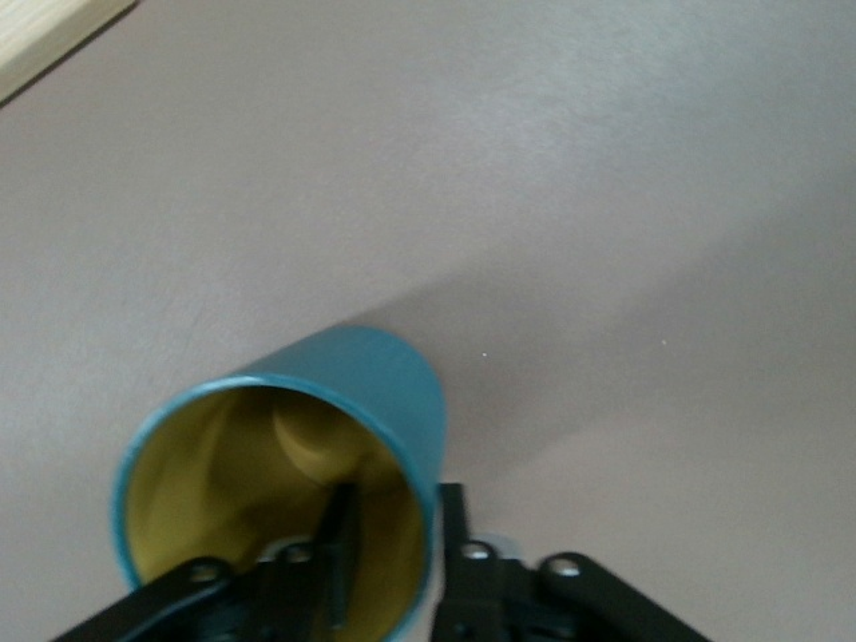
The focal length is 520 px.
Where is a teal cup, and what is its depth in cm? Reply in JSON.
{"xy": [233, 468], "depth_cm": 17.3}
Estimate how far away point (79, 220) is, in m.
0.20
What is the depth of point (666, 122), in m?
0.19
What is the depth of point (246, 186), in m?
0.20
